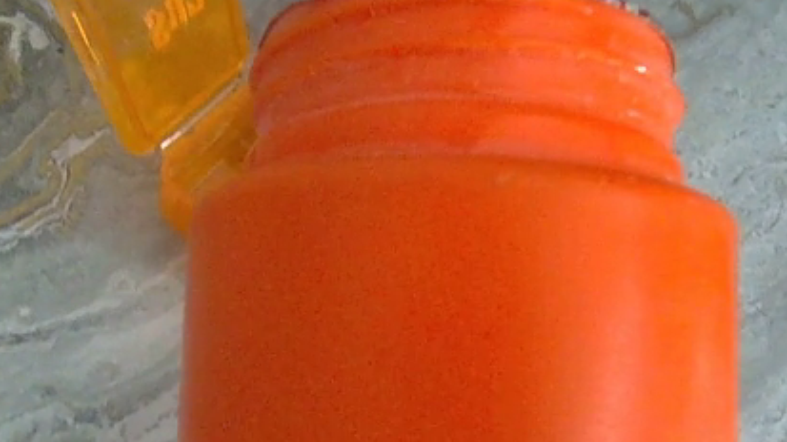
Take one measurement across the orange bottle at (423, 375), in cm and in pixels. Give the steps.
True size: about 4.8 cm
Edges: (185, 372), (736, 380)
Size in pixels = sqrt((736 - 185)^2 + (380 - 372)^2) = 551 px
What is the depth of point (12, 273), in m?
0.132
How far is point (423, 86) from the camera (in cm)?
6.0
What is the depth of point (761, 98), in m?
0.212
